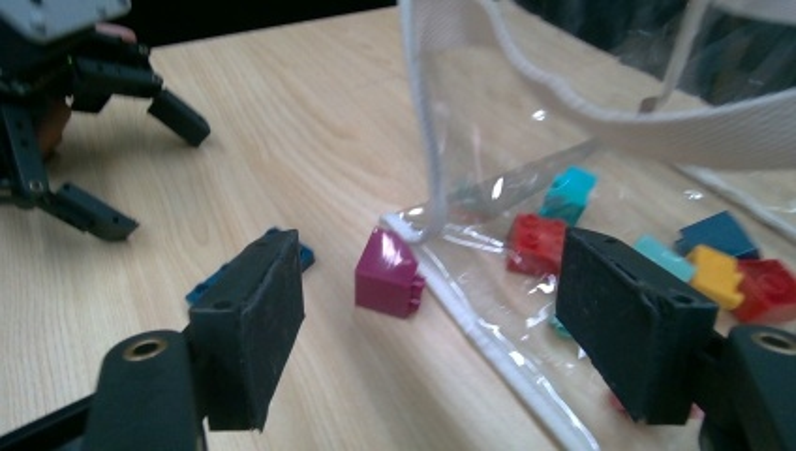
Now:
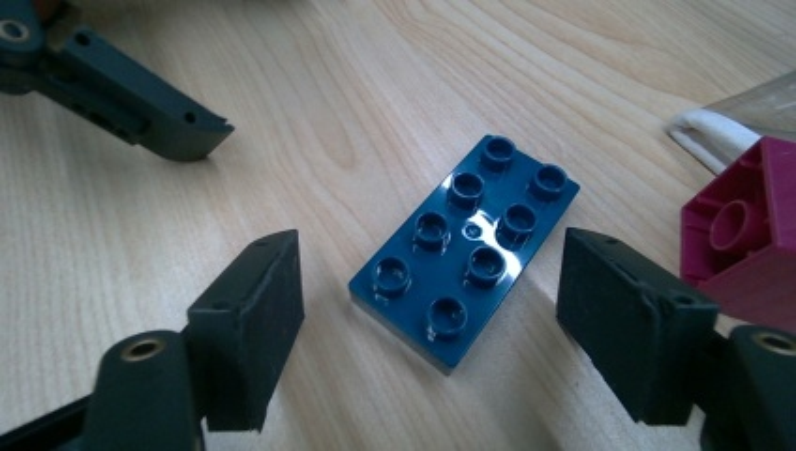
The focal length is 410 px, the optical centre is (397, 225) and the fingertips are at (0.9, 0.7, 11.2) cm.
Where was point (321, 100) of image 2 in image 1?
[197, 208]
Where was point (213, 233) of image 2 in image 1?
[122, 278]
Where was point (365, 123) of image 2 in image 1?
[218, 220]
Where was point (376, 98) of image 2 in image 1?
[228, 207]
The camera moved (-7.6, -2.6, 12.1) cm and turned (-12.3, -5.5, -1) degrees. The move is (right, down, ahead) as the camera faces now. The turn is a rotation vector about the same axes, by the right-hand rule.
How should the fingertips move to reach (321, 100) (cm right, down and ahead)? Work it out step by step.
Match in image 1: (197, 208)
Lens distortion: small
Without the rotation = (197, 208) rotated by (12.3, 5.5, 1) degrees = (239, 117)
Parallax in x = 239 − 321 = -82 px
Pixels from centre = 239 − 397 = -158 px
Depth = (focal length × move right − pixels from centre × move ahead) / parallax = (410 × (-7.6) − (-158) × 12.1) / (-82) = (-3116 − (-1911.8)) / (-82) = -1204.2 / (-82) = 14.7 cm
Right of the camera = (x − centre x) × depth / focal length = (321 − 397) × 14.7 / 410 = -2.7 cm
Down from the camera = (y − centre y) × depth / focal length = (100 − 225) × 14.7 / 410 = -4.5 cm
From the fingertips = (right, down, depth) − fingertips = (-2.7, -4.5, 14.7) − (0.9, 0.7, 11.2) = (-3.6, -5.2, 3.5) cm
If I closed now, would that point be between the fingertips? no
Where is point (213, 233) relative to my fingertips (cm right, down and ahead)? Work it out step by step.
Match in image 1: (122, 278)
Lens distortion: small
Without the rotation = (122, 278) rotated by (12.3, 5.5, 1) degrees = (176, 185)
Parallax in y = 185 − 233 = -48 px
Pixels from centre = 185 − 225 = -40 px
Depth = (focal length × move down − pixels from centre × move ahead) / parallax = (410 × (-2.6) − (-40) × 12.1) / (-48) = (-1066 − (-484)) / (-48) = -582 / (-48) = 12.1 cm
Right of the camera = (x − centre x) × depth / focal length = (213 − 397) × 12.1 / 410 = -5.4 cm
Down from the camera = (y − centre y) × depth / focal length = (233 − 225) × 12.1 / 410 = 0.2 cm
From the fingertips = (right, down, depth) − fingertips = (-5.4, 0.2, 12.1) − (0.9, 0.7, 11.2) = (-6.3, -0.5, 0.9) cm
If I closed now, would that point be between the fingertips? no
